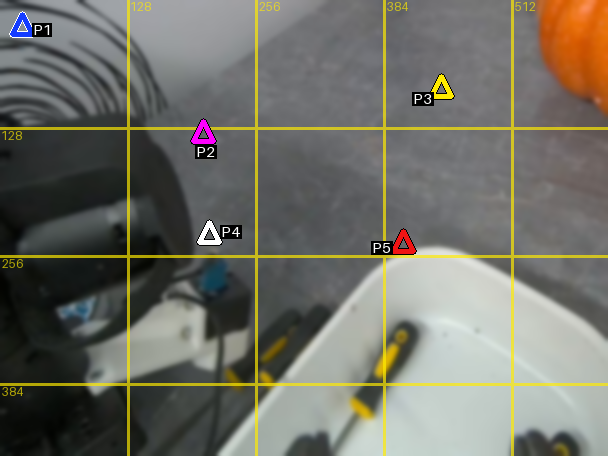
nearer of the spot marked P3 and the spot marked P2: The spot marked P3.
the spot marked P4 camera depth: 468 mm.
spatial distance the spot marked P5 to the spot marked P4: 185 mm.
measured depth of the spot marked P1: 576 mm.
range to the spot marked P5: 382 mm.
